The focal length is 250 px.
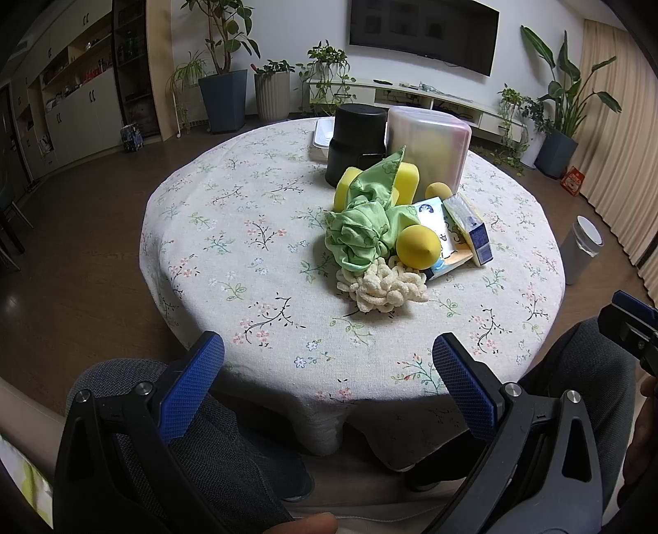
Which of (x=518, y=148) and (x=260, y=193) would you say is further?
(x=518, y=148)

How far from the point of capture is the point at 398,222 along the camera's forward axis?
0.233m

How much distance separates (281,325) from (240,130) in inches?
83.00

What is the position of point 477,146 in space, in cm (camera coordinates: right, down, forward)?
(143.7, -111.2, 192.8)

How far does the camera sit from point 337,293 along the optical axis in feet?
0.763

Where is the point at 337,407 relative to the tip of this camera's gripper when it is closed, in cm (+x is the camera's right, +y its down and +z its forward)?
(0.9, 7.4, 3.8)

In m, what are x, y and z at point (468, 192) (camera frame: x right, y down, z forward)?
(0.247, -0.123, 0.382)

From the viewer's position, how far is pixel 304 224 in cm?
29.7

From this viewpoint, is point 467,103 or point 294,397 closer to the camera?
point 294,397

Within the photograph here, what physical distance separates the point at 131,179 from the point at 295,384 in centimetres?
195.7

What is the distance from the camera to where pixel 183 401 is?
67mm

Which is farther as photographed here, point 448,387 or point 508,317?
point 508,317

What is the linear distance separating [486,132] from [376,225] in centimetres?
261.4

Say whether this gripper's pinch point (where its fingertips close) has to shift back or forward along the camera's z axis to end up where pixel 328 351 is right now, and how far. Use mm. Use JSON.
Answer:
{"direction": "forward", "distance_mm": 61}

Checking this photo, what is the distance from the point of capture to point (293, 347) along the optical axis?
19.3 centimetres

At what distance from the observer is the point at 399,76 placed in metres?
1.717

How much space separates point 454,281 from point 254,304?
202 millimetres

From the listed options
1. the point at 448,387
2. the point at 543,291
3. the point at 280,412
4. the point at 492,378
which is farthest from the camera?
the point at 543,291

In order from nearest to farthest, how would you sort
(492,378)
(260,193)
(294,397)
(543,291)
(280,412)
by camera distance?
(492,378)
(294,397)
(280,412)
(543,291)
(260,193)

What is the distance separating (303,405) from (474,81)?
2.697 meters

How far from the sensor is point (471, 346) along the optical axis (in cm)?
18.9

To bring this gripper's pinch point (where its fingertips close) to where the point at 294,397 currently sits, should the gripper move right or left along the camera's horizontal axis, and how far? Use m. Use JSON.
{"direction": "left", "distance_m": 0.024}

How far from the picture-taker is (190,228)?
11.32 inches

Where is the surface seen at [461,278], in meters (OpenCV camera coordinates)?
(0.145, 0.017, 0.246)

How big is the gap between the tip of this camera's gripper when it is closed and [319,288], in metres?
0.106

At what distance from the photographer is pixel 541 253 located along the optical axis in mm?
281
